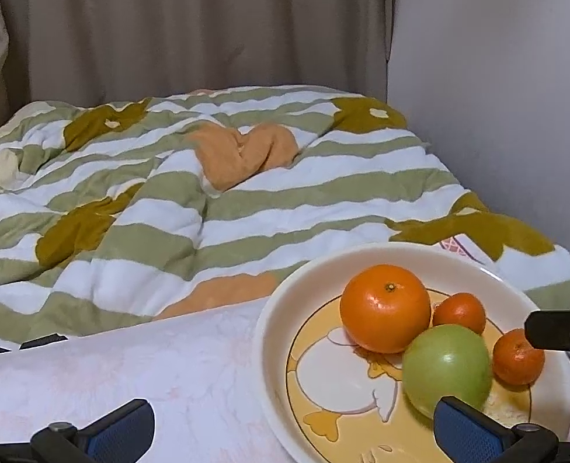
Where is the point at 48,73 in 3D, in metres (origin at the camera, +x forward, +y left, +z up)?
(1.120, 0.704, 0.505)

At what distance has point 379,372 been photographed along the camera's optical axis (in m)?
0.260

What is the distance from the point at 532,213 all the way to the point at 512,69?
1.008 ft

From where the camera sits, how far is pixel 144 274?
1.840 ft

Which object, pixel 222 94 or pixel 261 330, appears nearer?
pixel 261 330

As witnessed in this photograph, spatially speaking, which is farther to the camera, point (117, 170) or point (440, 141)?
point (440, 141)

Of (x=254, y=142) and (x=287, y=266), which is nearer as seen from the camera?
(x=287, y=266)

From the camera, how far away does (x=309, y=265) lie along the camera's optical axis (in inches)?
11.62

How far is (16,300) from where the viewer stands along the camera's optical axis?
561 mm

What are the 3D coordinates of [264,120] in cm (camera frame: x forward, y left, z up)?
(100.4, 4.9, 26.2)

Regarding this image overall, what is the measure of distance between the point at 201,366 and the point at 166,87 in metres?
1.204

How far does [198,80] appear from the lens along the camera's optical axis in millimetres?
1295

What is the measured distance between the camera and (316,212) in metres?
0.726

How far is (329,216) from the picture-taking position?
27.98 inches

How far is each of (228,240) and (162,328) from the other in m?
0.378

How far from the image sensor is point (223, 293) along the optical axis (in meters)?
0.522

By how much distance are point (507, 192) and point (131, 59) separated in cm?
109.9

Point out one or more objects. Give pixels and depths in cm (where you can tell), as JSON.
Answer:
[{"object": "striped quilt", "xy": [119, 201]}, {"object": "green apple", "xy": [447, 370], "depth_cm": 20.6}, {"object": "cream plate", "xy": [277, 364], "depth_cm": 25.1}]
